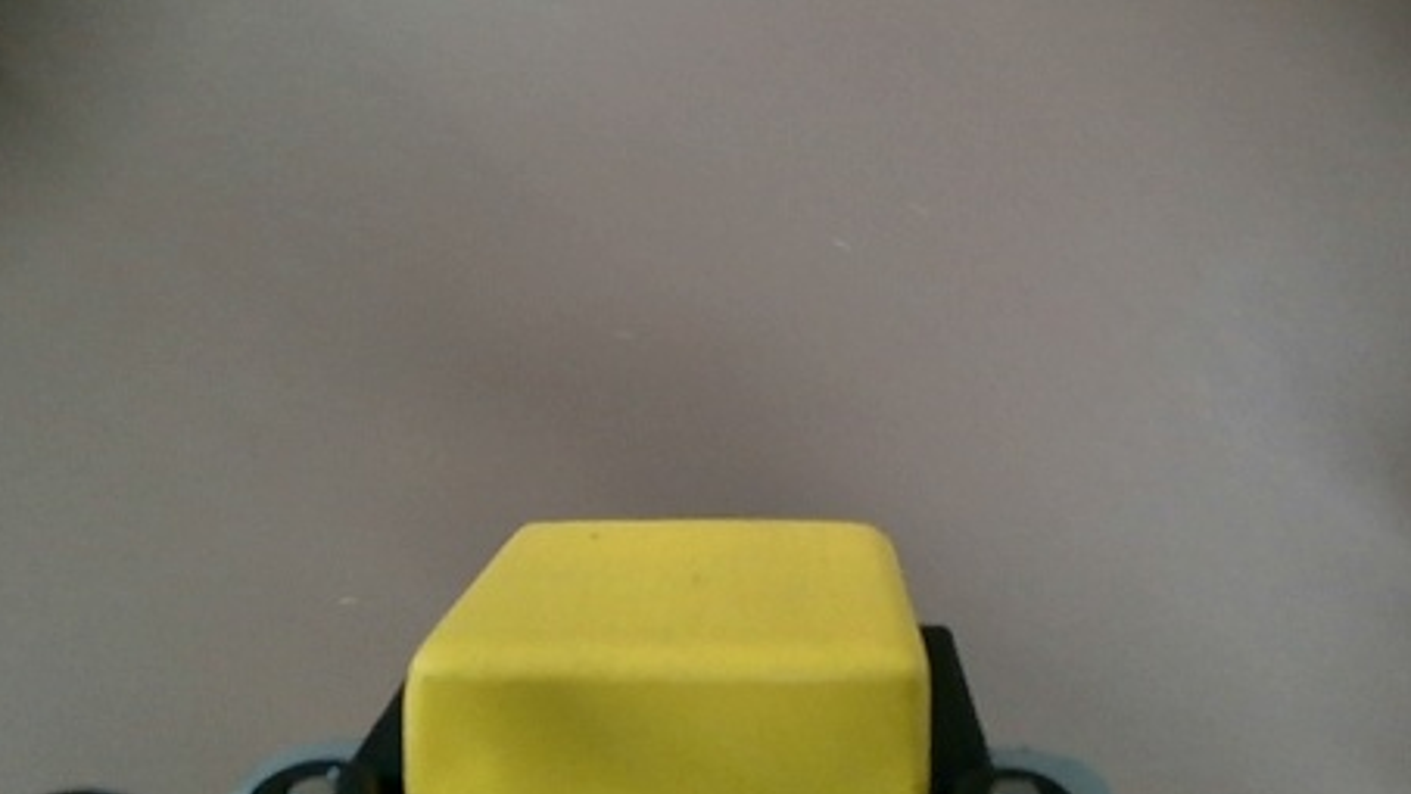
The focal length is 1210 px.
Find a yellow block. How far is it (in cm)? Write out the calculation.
Location: (668, 714)
Edges: (406, 756), (926, 756)
Span in the image = 926 − 406 = 520 px
Actual span ≈ 5.0 cm
Distance = focal length × actual span / span in the image = 1210 × 5.0 / 520 = 11.6 cm
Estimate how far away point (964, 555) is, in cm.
51.8
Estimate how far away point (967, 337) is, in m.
0.504
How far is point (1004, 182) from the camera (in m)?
0.496
